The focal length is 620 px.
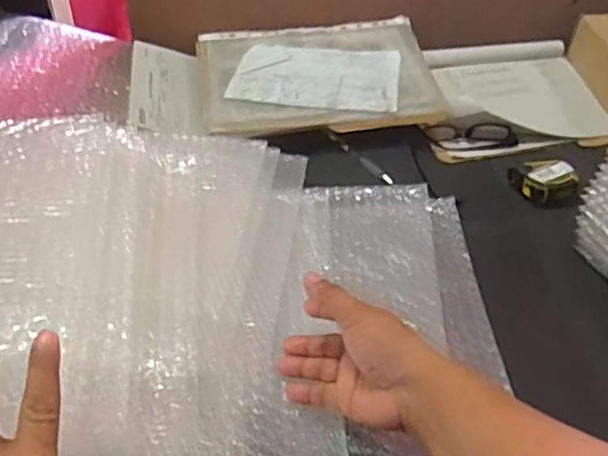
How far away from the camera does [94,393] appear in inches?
15.73

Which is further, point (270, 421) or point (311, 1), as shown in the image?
point (311, 1)

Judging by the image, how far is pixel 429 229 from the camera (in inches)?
25.11

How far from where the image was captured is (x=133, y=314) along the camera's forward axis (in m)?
0.46

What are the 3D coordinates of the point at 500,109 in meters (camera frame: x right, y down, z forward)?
(0.255, -0.156, 0.798)

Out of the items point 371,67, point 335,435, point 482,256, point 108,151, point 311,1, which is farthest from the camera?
point 311,1

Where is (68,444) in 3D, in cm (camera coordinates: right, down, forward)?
(-13.9, 12.6, 37.7)

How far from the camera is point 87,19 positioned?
1307 millimetres

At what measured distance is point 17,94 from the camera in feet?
2.22

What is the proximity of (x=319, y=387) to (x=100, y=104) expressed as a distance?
1.451 feet

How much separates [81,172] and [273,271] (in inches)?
7.26

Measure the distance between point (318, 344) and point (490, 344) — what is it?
161 millimetres

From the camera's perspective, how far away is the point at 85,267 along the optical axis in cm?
45.3

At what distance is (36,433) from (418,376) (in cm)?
21.8

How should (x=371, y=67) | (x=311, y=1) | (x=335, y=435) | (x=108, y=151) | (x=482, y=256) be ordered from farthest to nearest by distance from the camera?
(x=311, y=1), (x=371, y=67), (x=482, y=256), (x=108, y=151), (x=335, y=435)

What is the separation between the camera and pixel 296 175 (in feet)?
2.19

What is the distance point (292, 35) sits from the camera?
883 mm

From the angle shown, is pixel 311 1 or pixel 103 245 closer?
pixel 103 245

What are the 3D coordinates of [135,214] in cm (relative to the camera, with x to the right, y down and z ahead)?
(-14.0, -1.2, 51.6)

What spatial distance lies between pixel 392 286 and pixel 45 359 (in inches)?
13.17

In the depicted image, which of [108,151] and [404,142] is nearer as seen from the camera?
[108,151]

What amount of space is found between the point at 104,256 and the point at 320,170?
320 millimetres

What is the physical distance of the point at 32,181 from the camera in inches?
19.79
